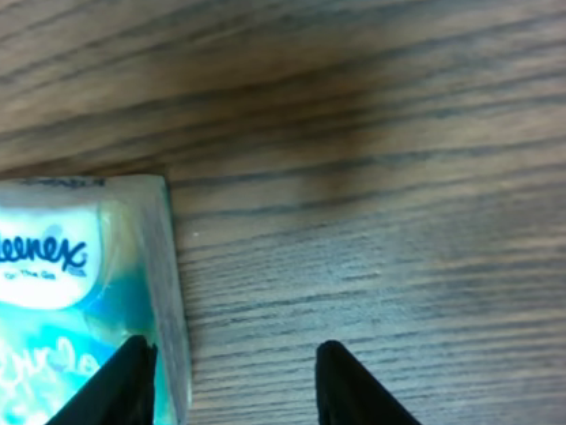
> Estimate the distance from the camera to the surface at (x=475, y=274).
0.123m
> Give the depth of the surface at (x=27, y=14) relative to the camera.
0.100m
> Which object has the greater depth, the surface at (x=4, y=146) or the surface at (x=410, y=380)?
the surface at (x=410, y=380)
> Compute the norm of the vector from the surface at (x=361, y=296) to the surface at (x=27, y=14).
0.113m
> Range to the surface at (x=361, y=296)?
0.127m
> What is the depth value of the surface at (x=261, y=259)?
0.123m
